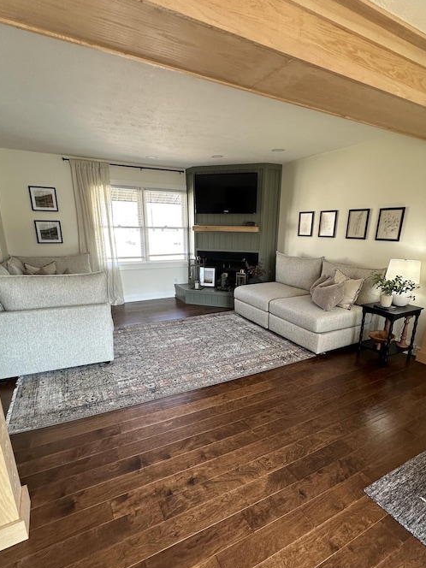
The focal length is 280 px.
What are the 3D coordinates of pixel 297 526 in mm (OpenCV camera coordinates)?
(423, 1218, 1253)

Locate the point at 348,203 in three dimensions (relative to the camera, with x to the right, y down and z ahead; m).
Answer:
(1.92, -1.11, 3.98)

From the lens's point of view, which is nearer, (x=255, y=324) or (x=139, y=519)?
(x=139, y=519)

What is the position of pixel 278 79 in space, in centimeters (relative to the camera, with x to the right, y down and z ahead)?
(33, -100, 149)

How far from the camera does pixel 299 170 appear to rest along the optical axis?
15.7ft

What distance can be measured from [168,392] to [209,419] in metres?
0.52

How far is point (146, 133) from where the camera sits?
3567 mm

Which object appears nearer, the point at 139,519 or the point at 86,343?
the point at 139,519

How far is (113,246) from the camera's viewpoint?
208 inches

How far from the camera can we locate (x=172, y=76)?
2196 millimetres

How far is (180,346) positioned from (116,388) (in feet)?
3.39

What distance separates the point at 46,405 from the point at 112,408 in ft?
1.78

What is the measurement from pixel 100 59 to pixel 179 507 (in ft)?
9.06

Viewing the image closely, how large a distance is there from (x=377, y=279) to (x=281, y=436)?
2.09 meters

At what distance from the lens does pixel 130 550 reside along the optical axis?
1.18m

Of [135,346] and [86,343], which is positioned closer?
[86,343]

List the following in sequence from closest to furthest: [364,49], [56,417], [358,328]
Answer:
[364,49], [56,417], [358,328]

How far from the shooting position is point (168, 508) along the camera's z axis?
137cm

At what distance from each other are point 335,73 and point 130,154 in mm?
3870

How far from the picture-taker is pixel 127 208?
18.1 feet

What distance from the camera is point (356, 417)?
2040 mm

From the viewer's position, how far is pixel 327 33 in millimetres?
1379

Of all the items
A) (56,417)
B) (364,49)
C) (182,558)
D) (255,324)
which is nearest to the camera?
(182,558)
